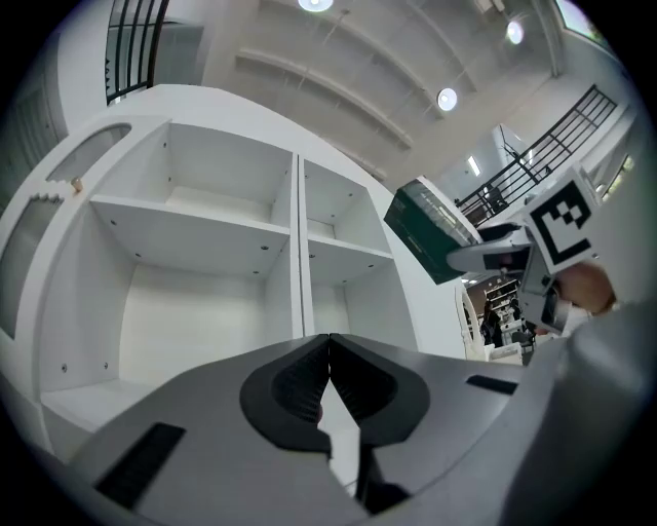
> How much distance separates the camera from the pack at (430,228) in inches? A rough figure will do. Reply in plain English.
About 8 inches.
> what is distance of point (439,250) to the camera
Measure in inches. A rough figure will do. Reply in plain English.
I'd say 8 inches.
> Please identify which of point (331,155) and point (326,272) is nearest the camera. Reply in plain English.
Point (326,272) is closer to the camera.
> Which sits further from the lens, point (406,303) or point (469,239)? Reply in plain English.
Point (406,303), it's more distant.
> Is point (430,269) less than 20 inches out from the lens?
yes
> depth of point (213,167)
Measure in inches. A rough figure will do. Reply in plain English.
Approximately 15 inches.
